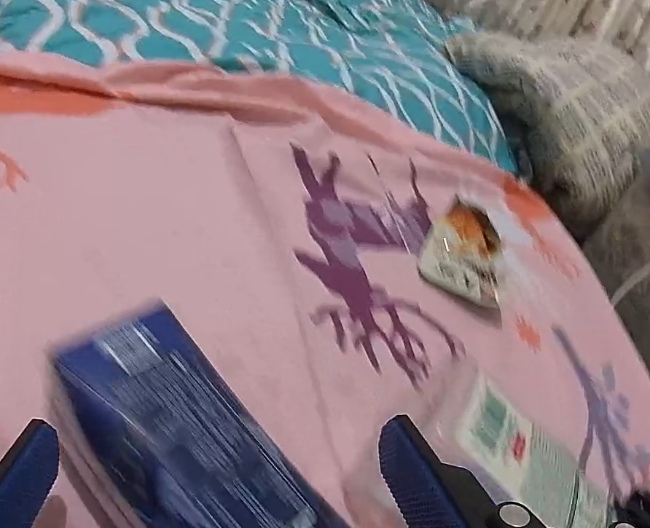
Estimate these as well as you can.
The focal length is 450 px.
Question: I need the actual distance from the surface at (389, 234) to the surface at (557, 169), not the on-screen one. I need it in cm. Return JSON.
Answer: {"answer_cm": 52.2}

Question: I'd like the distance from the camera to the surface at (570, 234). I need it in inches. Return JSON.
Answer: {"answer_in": 29.5}

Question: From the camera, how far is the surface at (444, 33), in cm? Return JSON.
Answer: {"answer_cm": 98.5}

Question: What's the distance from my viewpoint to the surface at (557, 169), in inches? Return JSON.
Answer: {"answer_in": 27.0}

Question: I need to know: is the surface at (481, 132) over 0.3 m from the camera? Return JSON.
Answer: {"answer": true}

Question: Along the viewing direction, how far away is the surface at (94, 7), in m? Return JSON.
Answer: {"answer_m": 0.395}

